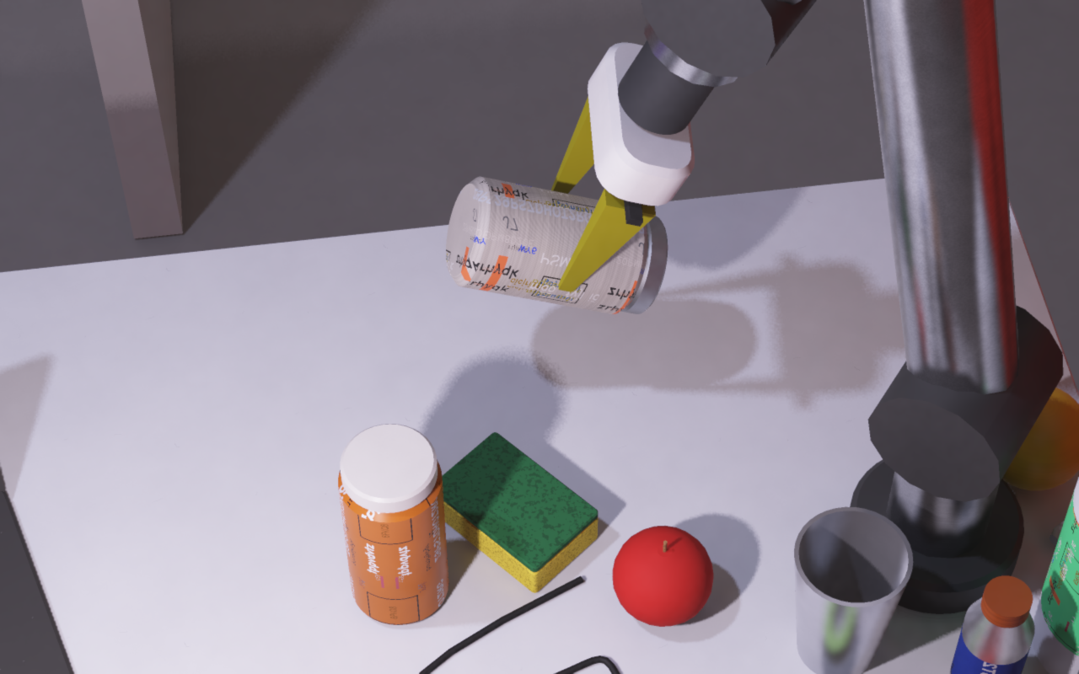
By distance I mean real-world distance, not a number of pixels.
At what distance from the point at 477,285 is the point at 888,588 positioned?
336mm

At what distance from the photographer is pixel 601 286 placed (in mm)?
1528

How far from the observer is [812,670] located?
4.894 feet

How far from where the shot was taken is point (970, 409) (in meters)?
1.364

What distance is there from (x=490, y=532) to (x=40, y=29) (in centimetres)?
154.8

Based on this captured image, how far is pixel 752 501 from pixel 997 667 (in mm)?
228

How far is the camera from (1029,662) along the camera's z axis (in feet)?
4.909

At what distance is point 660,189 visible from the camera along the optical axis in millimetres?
1413

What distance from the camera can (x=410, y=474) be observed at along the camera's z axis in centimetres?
141.0

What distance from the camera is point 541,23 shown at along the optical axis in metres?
2.858

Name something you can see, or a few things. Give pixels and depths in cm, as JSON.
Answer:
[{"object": "jar", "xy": [541, 246], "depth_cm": 150.6}, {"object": "sponge", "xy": [517, 512], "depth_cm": 153.1}]

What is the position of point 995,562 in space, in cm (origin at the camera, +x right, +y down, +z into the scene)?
(30.3, 15.0, 150.3)

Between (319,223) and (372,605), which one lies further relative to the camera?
(319,223)

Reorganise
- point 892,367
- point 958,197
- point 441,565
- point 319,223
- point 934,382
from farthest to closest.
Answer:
point 319,223 → point 892,367 → point 441,565 → point 934,382 → point 958,197

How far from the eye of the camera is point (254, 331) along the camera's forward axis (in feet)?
5.482

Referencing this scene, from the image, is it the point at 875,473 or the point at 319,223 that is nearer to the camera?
the point at 875,473

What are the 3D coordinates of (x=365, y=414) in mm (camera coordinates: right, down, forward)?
(-125, 56, 1623)

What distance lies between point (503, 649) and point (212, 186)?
1.299 m
